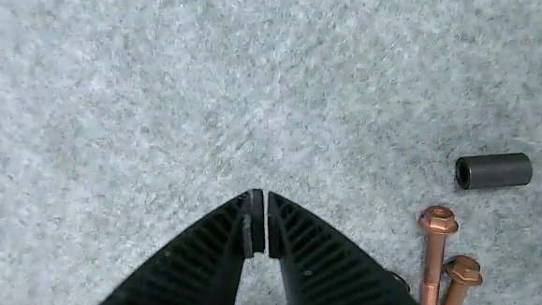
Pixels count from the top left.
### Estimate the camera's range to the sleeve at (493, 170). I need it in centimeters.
21

